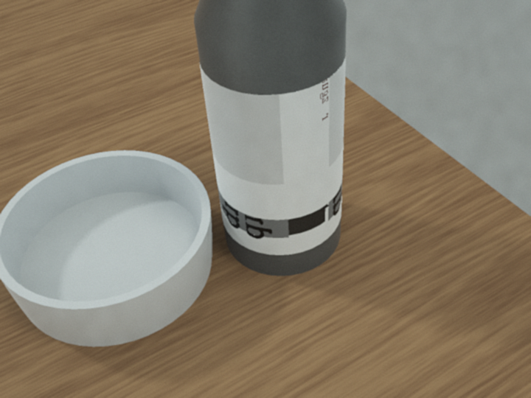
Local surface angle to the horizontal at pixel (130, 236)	0 degrees
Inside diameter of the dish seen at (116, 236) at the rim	9.1 cm
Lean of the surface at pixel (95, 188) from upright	6 degrees
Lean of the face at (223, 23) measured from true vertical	25 degrees
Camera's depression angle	44 degrees
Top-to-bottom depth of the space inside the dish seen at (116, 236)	2.3 cm
